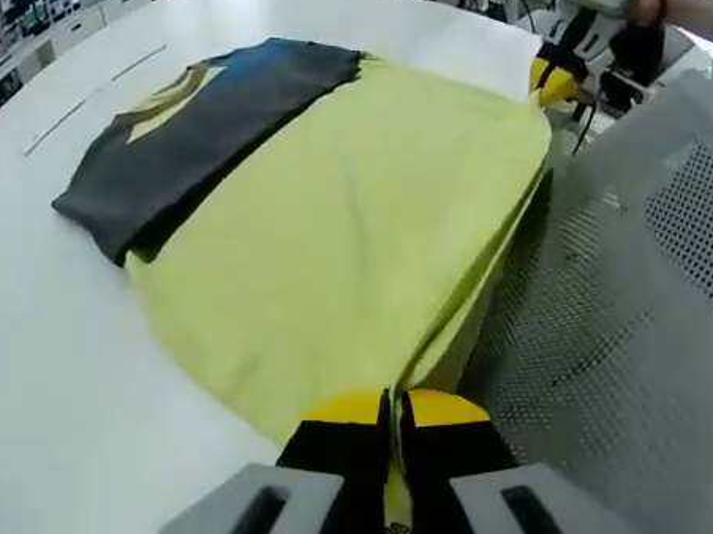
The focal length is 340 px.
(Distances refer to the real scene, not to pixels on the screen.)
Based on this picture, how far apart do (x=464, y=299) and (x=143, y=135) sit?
30.8cm

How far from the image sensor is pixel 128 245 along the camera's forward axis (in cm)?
18.4

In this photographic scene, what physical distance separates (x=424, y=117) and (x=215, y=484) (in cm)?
29.9

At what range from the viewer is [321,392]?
0.14m

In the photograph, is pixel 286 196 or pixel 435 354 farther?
pixel 286 196

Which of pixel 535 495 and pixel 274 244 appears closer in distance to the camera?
pixel 535 495

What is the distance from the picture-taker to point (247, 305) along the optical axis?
6.70 inches

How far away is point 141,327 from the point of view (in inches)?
6.46

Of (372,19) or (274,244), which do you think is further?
(372,19)

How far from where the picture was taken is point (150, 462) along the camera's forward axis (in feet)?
0.41

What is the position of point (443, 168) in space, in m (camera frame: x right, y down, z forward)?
(0.059, -0.068, 0.217)

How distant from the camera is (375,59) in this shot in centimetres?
32.4

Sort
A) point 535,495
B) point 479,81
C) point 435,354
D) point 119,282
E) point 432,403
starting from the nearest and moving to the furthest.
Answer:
point 535,495
point 432,403
point 435,354
point 119,282
point 479,81

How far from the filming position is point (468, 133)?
0.24 meters

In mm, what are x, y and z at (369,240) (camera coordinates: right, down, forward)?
(7, -15, 186)

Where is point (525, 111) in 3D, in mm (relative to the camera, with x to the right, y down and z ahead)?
(144, -135, 239)

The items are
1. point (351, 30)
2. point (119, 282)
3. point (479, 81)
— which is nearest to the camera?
point (119, 282)

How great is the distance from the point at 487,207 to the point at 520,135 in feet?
0.30

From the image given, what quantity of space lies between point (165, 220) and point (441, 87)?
0.916ft

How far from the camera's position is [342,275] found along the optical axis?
176 millimetres

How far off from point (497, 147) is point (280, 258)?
16.7cm

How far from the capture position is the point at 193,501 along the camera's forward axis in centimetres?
11.9

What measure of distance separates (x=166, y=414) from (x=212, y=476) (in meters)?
0.04
